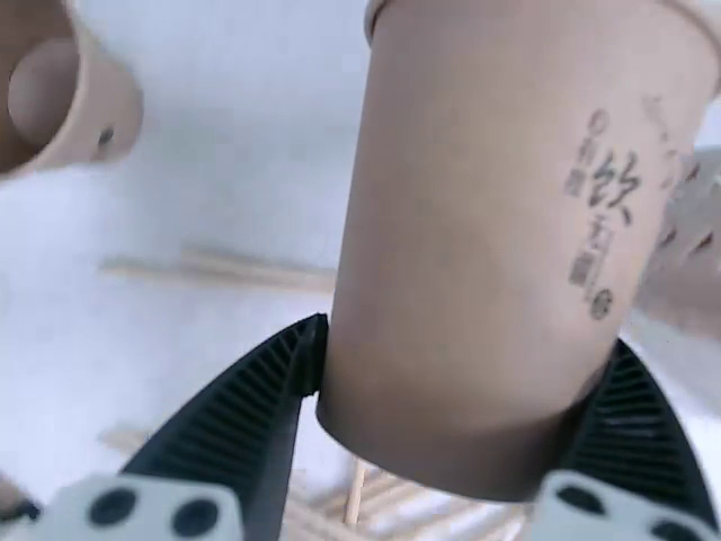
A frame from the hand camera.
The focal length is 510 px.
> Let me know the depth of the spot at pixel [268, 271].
233 mm.
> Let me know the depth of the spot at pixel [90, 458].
240 mm.
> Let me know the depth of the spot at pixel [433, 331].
92 mm.
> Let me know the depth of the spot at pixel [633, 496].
75 mm.
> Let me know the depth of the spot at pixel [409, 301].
93 mm.
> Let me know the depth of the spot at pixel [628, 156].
85 mm.
